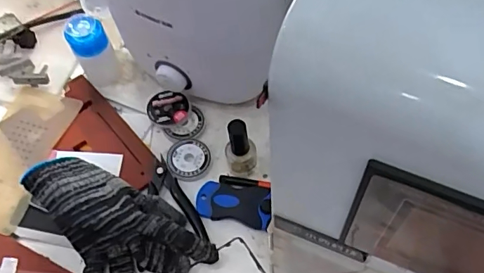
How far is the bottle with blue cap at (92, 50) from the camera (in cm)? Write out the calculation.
Edges: (75, 15), (108, 85)
Real size ~ 8.8 cm
Size in pixels = sqrt((108 - 75)**2 + (85 - 15)**2) = 77 px
Focal length ~ 460 px
Distance from the camera = focal length * real size / size in pixels = 460 * 8.8 / 77 = 52.6 cm
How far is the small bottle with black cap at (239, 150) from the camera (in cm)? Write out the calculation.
Edges: (238, 119), (242, 175)
Real size ~ 5.8 cm
Size in pixels = sqrt((242 - 238)**2 + (175 - 119)**2) = 56 px
Distance from the camera = focal length * real size / size in pixels = 460 * 5.8 / 56 = 47.6 cm
